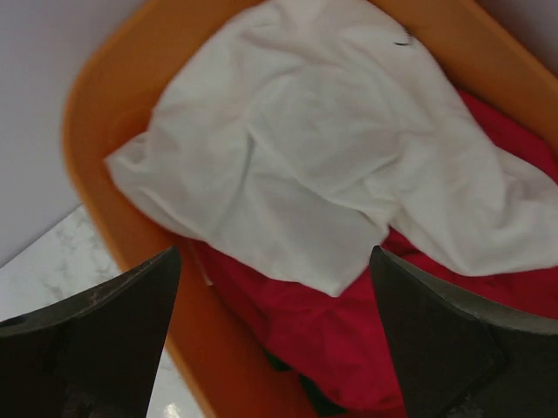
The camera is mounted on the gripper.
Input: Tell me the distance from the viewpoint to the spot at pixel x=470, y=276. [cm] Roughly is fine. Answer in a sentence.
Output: It's roughly 22 centimeters from the lens.
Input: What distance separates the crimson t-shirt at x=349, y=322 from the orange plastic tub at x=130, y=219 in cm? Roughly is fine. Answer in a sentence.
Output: My estimate is 18 centimeters.
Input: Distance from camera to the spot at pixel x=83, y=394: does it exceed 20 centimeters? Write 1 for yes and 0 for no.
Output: 0
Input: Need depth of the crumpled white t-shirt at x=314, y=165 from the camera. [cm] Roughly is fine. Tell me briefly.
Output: 26 centimeters or so.
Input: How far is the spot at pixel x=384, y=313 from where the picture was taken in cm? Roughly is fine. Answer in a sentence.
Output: It's 13 centimeters away.
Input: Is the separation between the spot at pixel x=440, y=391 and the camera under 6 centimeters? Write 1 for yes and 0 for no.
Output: 0
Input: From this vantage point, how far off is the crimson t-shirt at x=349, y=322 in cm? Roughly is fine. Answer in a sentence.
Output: That's 23 centimeters.
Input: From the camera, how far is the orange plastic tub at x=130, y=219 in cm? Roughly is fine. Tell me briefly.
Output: About 26 centimeters.
